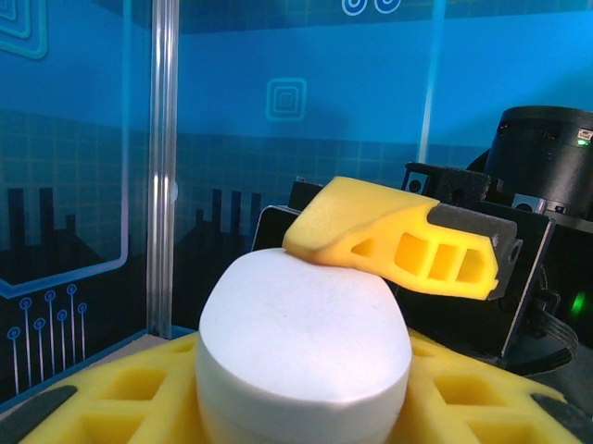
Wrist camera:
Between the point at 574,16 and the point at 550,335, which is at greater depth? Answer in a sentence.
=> Comparing the point at 550,335 and the point at 574,16, the more distant object is the point at 574,16.
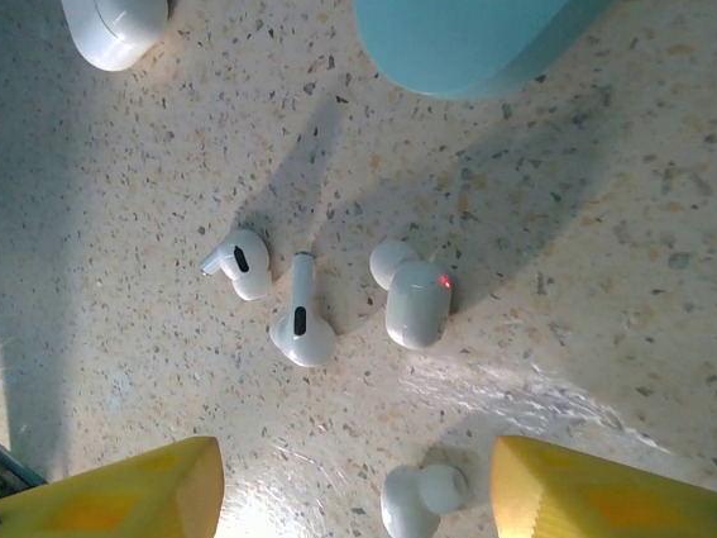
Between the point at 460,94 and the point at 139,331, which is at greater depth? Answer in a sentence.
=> Comparing the point at 139,331 and the point at 460,94, the more distant object is the point at 139,331.
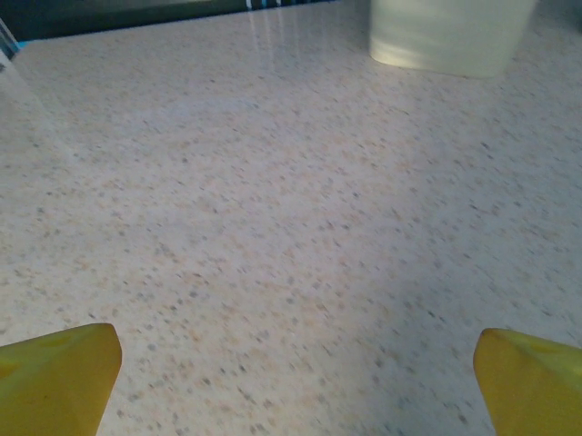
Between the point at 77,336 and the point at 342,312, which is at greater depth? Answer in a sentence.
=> Comparing the point at 342,312 and the point at 77,336, the more distant object is the point at 342,312.
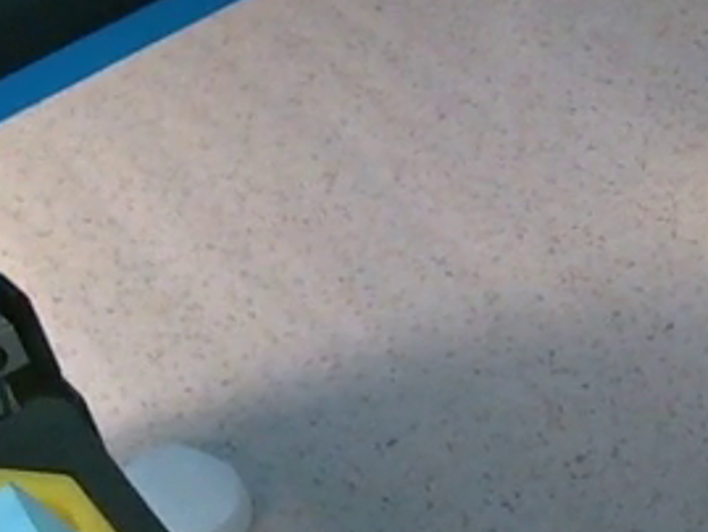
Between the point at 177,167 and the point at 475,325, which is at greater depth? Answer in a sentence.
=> Comparing the point at 475,325 and the point at 177,167, the more distant object is the point at 177,167.
